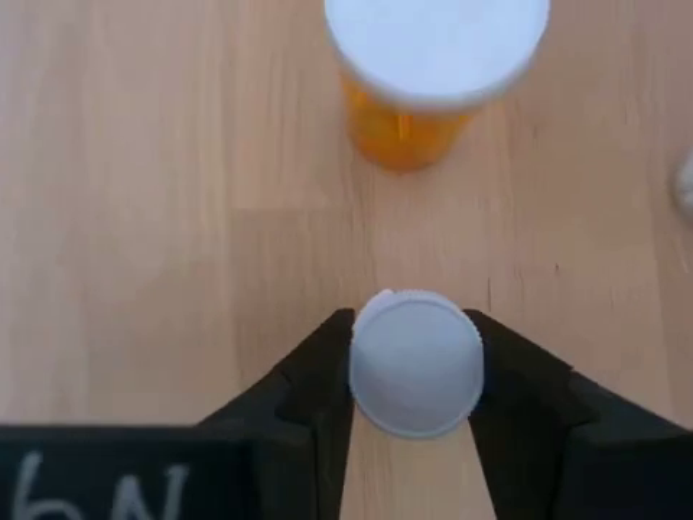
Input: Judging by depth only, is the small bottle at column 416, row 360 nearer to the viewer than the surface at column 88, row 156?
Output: Yes.
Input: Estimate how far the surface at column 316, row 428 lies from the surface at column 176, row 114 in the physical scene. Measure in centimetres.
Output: 12.9 centimetres.
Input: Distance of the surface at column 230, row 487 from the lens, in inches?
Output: 1.4 inches.
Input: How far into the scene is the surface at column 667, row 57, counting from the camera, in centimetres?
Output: 15.5 centimetres.
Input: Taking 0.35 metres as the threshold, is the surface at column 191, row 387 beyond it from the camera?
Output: No.
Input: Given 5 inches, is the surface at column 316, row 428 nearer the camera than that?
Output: Yes.
